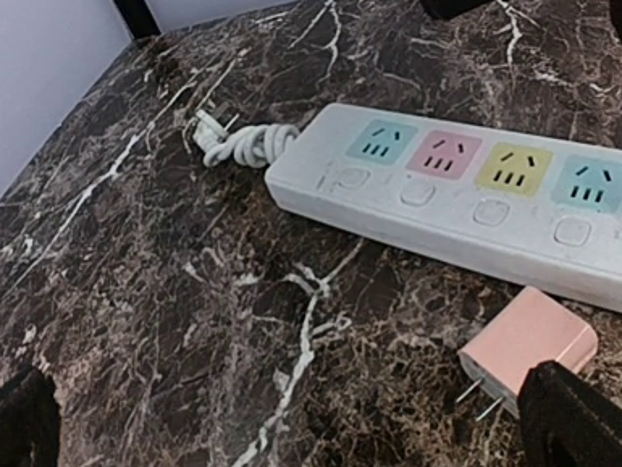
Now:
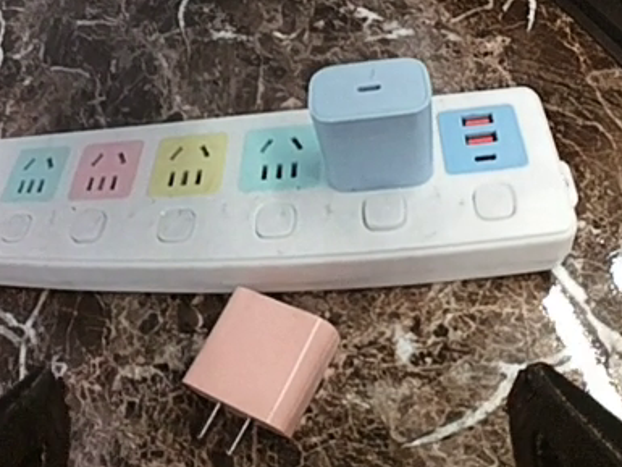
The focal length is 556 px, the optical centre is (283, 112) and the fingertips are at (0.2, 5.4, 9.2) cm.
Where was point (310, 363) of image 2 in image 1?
[569, 361]
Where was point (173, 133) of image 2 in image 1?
[509, 140]
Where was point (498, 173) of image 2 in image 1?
out of view
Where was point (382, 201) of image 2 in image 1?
out of view
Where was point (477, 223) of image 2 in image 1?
out of view
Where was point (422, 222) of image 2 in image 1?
out of view
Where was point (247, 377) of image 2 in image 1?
[517, 358]
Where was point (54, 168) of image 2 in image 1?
[399, 141]
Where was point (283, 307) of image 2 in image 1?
[561, 309]
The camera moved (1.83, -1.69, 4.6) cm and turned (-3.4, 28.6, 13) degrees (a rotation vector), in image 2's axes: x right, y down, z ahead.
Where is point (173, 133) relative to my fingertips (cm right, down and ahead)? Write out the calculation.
In image 1: (509, 140)
Lens distortion: too large to triangulate
Estimated depth ≈ 25.6 cm
Right of the camera = (x - centre x) * depth / focal length = (173 - 283) * 25.6 / 556 = -5.1 cm
Down from the camera = (y - centre y) * depth / focal length = (133 - 112) * 25.6 / 556 = 1.0 cm
Offset = (right, down, depth) - fingertips = (-5.1, 1.0, 25.6) - (0.2, 5.4, 9.2) = (-5.3, -4.4, 16.4) cm
Between the fingers? no
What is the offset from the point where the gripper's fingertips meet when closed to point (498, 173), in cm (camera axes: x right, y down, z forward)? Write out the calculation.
In image 1: out of view, so can't triangulate
Estimated depth ≈ 20.2 cm
Right of the camera ≈ 8.2 cm
Down from the camera ≈ 2.4 cm
Offset = (right, down, depth) - fingertips = (8.2, 2.4, 20.2) - (0.2, 5.4, 9.2) = (8.0, -3.0, 11.0) cm
Between the fingers? no
